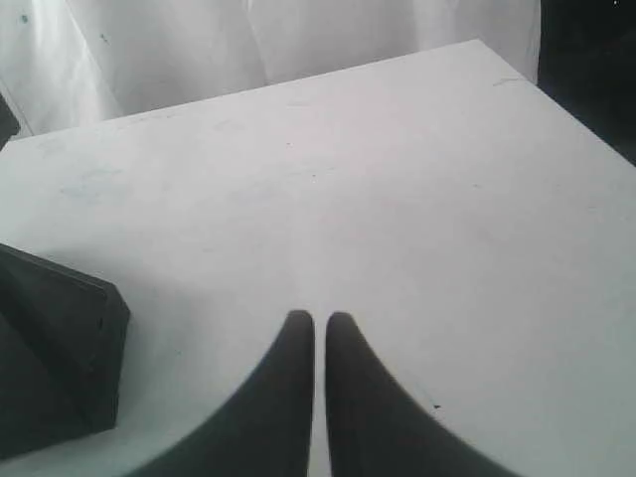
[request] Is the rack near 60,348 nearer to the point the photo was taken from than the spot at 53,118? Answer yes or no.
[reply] Yes.
